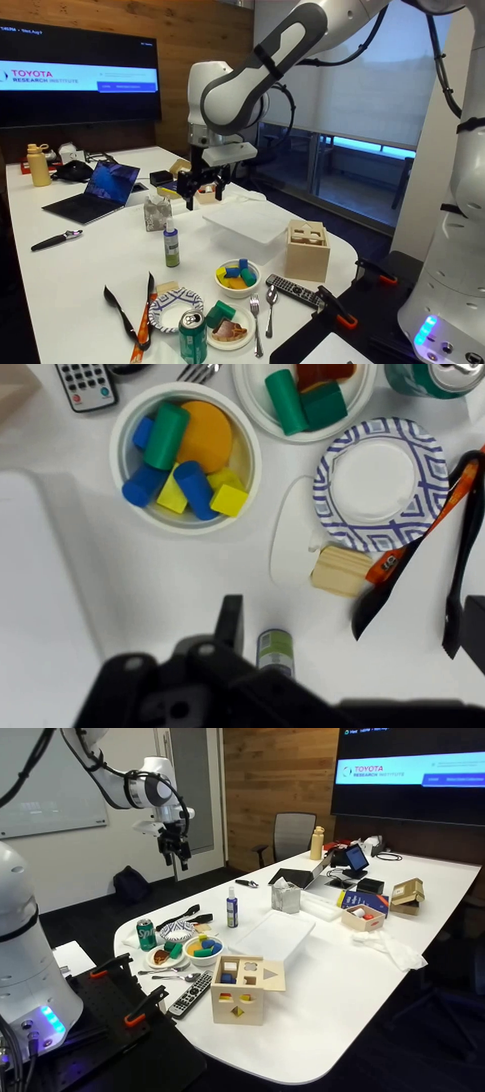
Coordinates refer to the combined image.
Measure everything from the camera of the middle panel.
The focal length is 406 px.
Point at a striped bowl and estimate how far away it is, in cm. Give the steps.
Location: (380, 482)
Edges: (313, 484), (448, 484)
Size in the image = 448 − 313 = 135 px
Real size ≈ 15.1 cm
Distance from the camera = focal length × real size / size in the image = 406 × 15.1 / 135 = 45.4 cm
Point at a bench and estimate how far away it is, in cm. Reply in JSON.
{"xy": [184, 568], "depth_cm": 52.9}
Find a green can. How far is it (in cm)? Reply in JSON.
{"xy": [413, 381], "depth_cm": 36.0}
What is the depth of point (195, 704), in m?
0.115
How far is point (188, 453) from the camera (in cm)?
43.0
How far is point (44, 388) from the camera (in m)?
0.443
